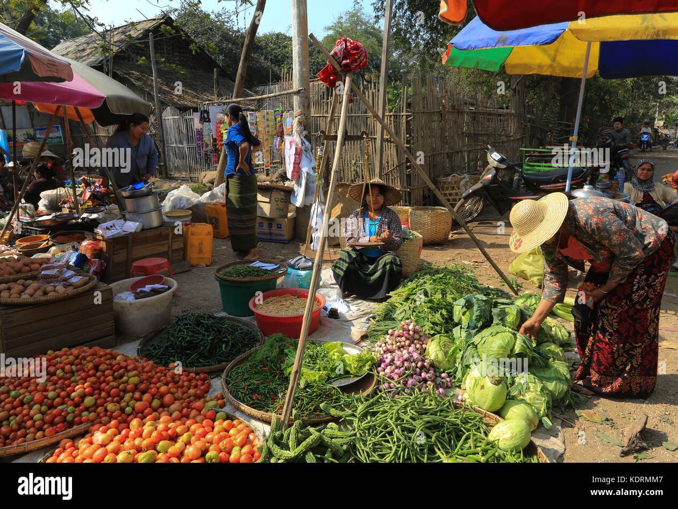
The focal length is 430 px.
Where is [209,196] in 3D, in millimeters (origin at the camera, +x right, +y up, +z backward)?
(-2293, 1033, -7633)

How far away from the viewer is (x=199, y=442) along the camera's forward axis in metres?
2.42

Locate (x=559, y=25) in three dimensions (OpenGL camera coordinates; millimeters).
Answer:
(2222, 2306, -4323)

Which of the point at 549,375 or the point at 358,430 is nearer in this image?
the point at 358,430

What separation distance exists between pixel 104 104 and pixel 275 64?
17076 millimetres

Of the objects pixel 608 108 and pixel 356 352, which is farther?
pixel 608 108

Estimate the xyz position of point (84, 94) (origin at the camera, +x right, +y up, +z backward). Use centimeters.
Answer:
(-332, 208, -562)

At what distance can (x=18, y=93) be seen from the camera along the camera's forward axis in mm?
4948

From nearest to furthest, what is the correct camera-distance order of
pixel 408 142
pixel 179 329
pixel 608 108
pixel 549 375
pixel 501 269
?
pixel 549 375, pixel 179 329, pixel 501 269, pixel 408 142, pixel 608 108

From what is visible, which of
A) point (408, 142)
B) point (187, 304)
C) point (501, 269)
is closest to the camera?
point (187, 304)

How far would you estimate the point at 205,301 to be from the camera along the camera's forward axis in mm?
4920

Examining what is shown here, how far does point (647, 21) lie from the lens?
12.6 ft

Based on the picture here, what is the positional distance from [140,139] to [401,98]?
4501 mm

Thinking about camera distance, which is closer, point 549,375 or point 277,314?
point 549,375

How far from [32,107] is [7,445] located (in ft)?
55.5

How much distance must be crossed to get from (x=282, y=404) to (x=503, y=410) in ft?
4.64

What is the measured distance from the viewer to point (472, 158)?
9868mm

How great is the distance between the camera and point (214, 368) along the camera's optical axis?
10.8 ft

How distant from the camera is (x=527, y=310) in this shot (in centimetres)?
365

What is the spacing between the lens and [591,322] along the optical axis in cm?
313

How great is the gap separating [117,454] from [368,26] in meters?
45.2

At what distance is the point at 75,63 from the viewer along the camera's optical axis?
6.68 metres
